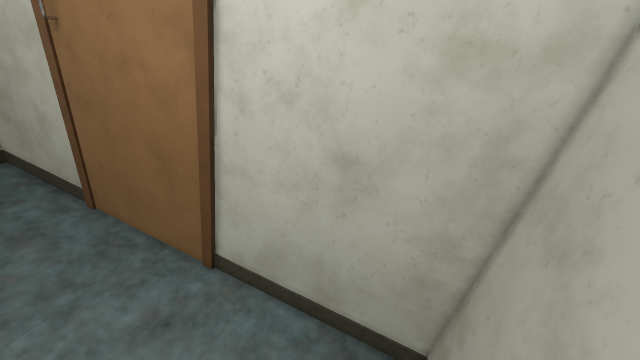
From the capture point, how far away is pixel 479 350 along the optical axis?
0.720m

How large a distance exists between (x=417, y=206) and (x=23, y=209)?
2064mm

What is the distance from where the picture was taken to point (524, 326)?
0.572 meters

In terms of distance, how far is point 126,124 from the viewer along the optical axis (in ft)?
4.066

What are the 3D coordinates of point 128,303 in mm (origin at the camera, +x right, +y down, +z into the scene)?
(-816, 526, 1180)

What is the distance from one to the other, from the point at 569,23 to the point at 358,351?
126.3cm

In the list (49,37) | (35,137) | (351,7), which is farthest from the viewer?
(35,137)

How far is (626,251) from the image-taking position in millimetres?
402

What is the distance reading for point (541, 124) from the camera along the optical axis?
0.675 meters

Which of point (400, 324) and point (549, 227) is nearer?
point (549, 227)

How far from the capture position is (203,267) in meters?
1.410

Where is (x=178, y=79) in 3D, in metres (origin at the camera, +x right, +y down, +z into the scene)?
(-0.525, -0.373, 1.028)

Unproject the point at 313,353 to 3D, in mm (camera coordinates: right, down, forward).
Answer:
(-27, 710, 1134)

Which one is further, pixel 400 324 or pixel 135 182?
pixel 135 182

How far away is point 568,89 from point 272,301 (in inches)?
51.21

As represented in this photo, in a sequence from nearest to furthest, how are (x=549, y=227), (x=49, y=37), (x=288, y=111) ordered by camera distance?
1. (x=549, y=227)
2. (x=288, y=111)
3. (x=49, y=37)

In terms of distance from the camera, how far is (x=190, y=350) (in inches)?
41.86

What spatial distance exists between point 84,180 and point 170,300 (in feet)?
2.938

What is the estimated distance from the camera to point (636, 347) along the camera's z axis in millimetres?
341

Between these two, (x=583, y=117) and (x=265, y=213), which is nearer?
(x=583, y=117)

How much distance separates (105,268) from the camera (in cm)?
130.7

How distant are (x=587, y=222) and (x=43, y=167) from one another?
8.299 feet

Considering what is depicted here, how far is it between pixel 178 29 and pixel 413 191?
952 millimetres
